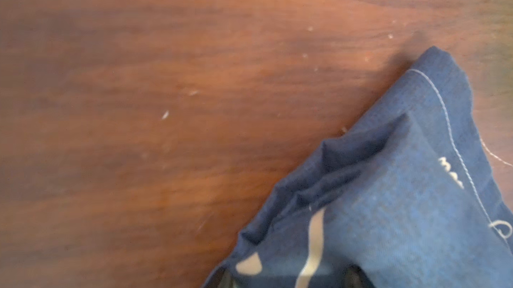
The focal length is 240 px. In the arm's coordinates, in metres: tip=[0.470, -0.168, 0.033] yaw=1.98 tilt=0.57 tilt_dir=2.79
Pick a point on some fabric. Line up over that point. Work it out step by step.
Fabric: at (334, 226)
Spot straight below the gripper: (285, 261)
Error right in the image ≈ 0.009 m
Error up in the image ≈ 0.021 m
Image right, in the arm's axes = (cos(yaw), sin(yaw)) = (cos(1.98), sin(1.98)) = (-0.398, 0.917)
Image up, in the arm's axes = (-sin(yaw), cos(yaw)) = (-0.917, -0.398)
Move = error right × image right + error up × image up = 0.009 × (-0.398, 0.917) + 0.021 × (-0.917, -0.398) = (-0.023, 0.000) m
Target = tip + move = (0.470, -0.168) + (-0.023, 0.000) = (0.447, -0.168) m
Distance to move = √((-0.023)² + 0.000²) = 0.023 m
Lined up already (within 0.02 m)? 0.023 ≥ 0.02, so no
